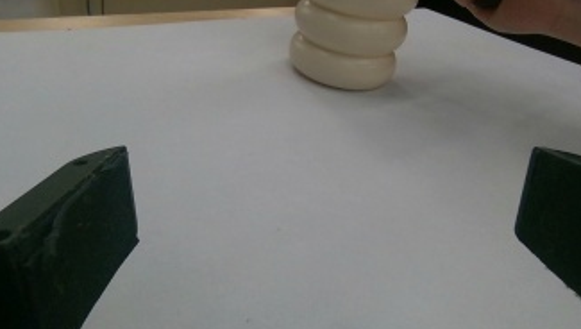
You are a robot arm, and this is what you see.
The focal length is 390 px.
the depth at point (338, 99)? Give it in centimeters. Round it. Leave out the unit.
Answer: 34
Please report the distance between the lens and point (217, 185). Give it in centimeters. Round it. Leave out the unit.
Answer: 22
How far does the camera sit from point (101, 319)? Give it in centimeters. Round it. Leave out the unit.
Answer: 15
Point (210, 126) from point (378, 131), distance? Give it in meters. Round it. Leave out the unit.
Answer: 0.13
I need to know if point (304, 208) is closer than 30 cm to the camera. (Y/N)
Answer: Y
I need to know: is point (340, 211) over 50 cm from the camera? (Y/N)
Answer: N
